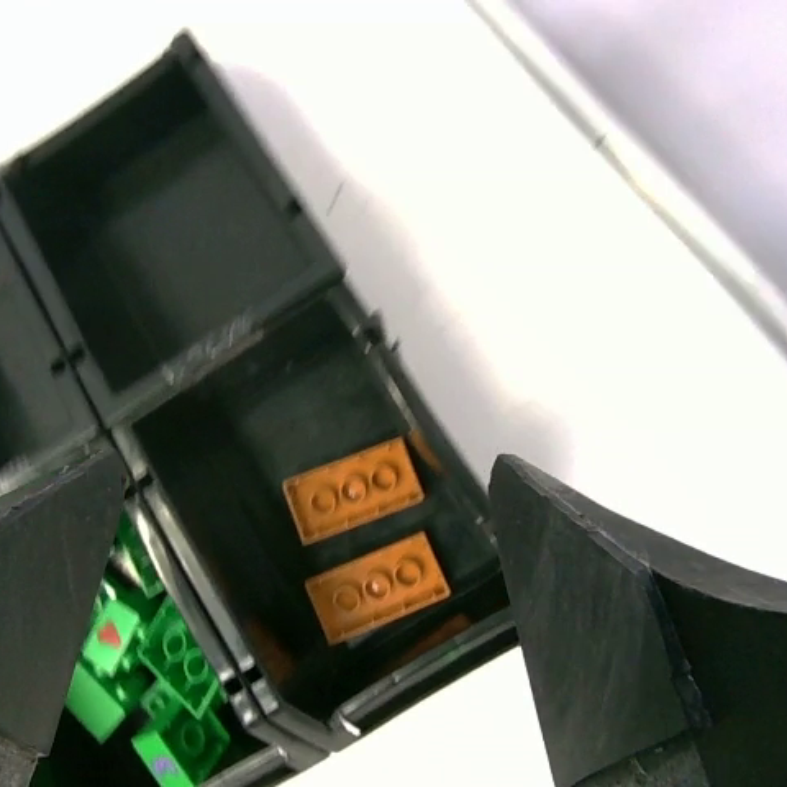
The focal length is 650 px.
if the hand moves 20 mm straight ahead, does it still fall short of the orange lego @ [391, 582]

Yes

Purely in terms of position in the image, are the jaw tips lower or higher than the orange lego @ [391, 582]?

In the image, the jaw tips appear higher than the orange lego @ [391, 582].

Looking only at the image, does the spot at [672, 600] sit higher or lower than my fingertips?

In the image, the spot at [672, 600] appears lower than the fingertips.

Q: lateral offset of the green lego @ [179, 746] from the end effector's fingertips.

Approximately 61 mm left.

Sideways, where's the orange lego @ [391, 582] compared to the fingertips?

Just about 36 mm right.

